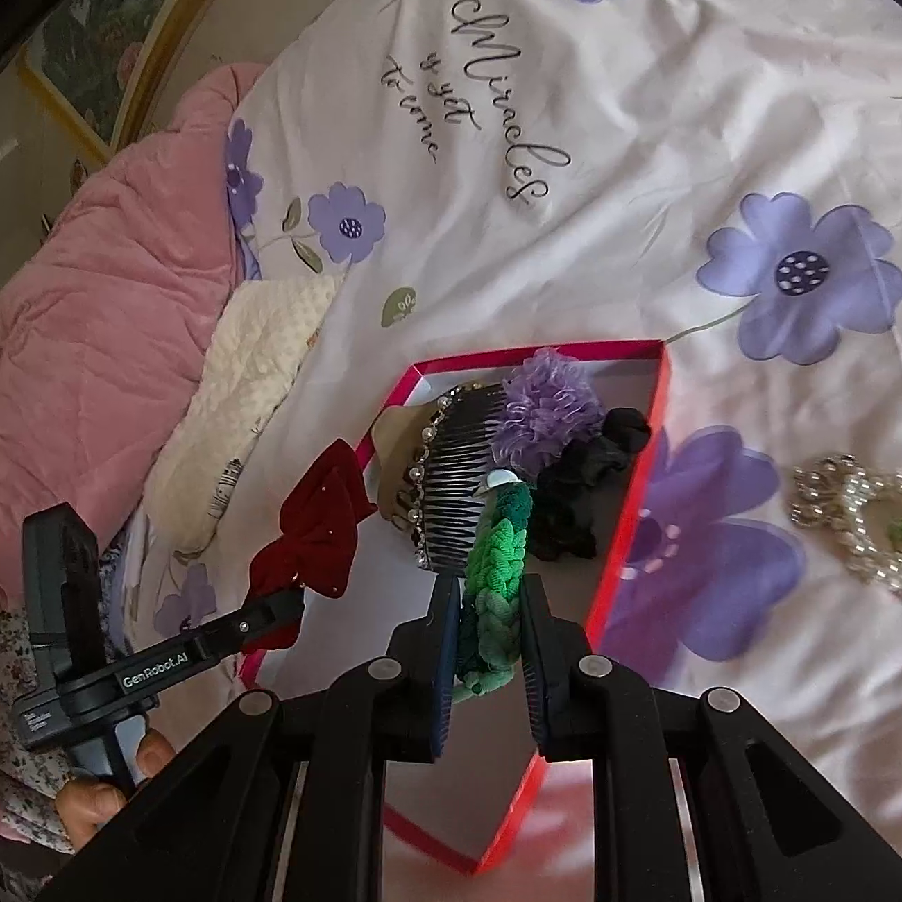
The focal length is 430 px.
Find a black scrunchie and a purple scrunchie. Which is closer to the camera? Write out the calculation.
Black scrunchie: pixel (561, 524), depth ≈ 19.5 cm
Purple scrunchie: pixel (553, 405), depth ≈ 23.3 cm
Depths: 19.5 < 23.3
Answer: black scrunchie
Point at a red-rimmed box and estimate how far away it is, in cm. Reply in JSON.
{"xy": [461, 809], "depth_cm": 15.3}
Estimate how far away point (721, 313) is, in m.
0.240
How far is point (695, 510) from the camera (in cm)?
19.0
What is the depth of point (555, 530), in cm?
19.6
